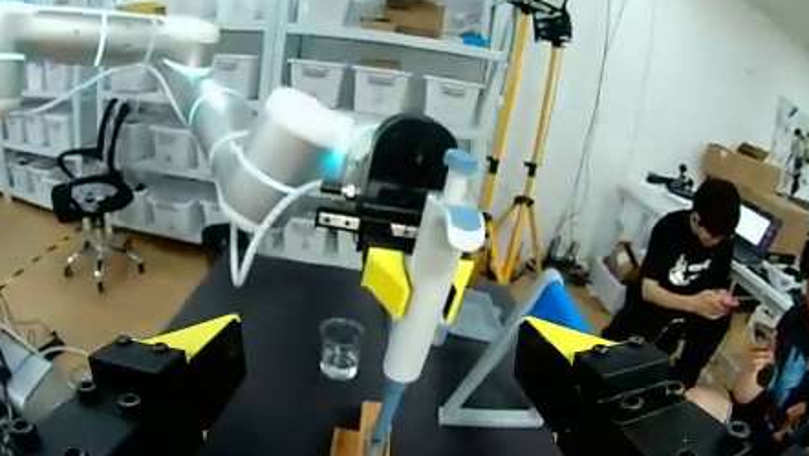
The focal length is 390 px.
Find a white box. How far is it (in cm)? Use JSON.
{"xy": [315, 77], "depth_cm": 185.6}
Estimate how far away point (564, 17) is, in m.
1.695
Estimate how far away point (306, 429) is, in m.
0.447
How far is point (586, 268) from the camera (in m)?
2.626
